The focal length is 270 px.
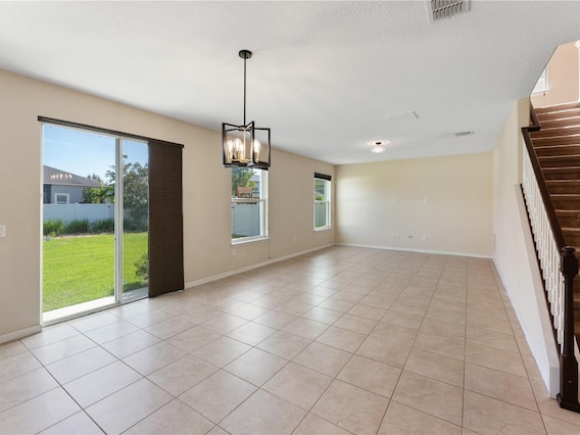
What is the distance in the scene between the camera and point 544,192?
249 cm

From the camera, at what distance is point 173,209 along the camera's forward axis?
4.23 meters

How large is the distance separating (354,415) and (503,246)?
14.4 feet

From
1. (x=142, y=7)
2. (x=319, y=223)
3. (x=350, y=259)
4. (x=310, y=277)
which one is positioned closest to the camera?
(x=142, y=7)

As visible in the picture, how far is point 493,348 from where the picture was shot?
2610 millimetres

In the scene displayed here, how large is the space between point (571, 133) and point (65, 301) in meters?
7.41

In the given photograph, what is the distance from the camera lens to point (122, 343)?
2715 mm

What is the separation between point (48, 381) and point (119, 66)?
2.81 m

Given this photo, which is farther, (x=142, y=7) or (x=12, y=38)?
(x=12, y=38)

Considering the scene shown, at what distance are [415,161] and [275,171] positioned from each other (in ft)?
13.4

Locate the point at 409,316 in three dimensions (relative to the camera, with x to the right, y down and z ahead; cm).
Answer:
(146, 120, 335)

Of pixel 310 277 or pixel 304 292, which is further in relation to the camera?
pixel 310 277

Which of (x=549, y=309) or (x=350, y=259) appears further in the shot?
(x=350, y=259)

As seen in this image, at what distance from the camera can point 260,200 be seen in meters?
6.20

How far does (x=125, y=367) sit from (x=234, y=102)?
10.2 feet

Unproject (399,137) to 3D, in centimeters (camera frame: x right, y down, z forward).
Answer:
(215, -157, 542)

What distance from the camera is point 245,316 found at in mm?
3380

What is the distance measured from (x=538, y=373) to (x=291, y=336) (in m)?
2.08

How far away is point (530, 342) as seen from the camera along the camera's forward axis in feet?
8.57

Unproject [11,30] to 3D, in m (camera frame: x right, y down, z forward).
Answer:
(-2.14, -1.44, 2.09)

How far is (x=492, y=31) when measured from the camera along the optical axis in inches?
84.0

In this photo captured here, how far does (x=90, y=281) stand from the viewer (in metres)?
3.61

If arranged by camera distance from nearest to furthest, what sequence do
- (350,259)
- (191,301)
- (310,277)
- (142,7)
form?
1. (142,7)
2. (191,301)
3. (310,277)
4. (350,259)
